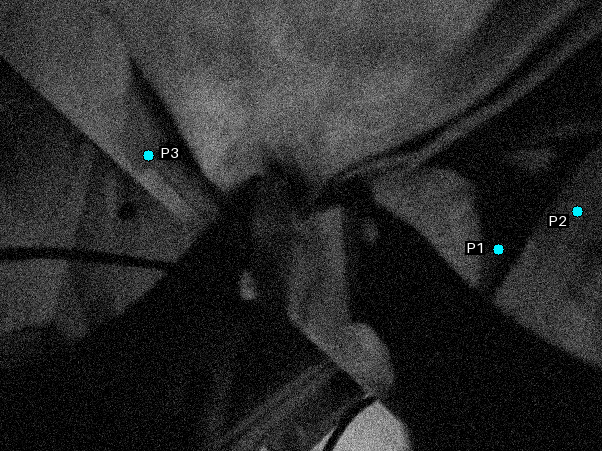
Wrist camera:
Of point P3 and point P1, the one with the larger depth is point P3.
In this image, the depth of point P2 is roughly 0.081m.
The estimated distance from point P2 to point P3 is 0.194m.
